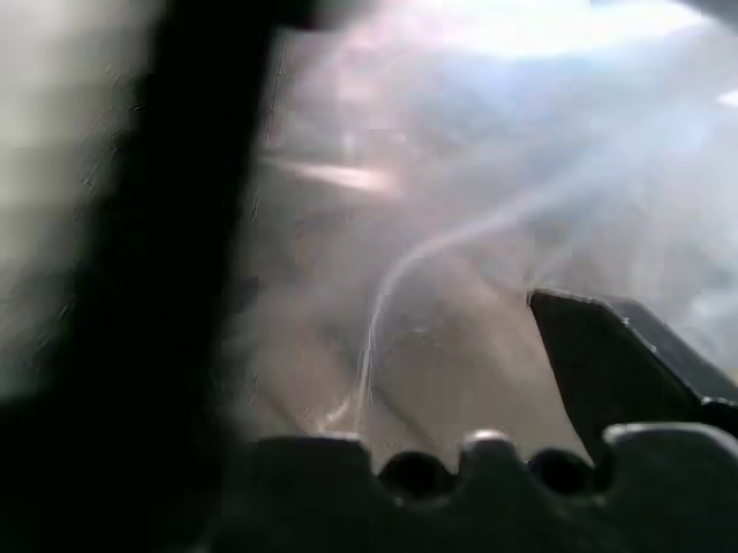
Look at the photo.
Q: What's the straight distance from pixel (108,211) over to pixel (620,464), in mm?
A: That's roughly 202 mm.
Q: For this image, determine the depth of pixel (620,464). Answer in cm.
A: Roughly 5.6 cm from the viewpoint.
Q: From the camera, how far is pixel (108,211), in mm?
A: 192 mm.
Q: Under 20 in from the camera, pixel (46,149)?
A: yes
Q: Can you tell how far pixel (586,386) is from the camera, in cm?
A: About 8.5 cm.
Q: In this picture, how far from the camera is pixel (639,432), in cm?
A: 6.0 cm from the camera.
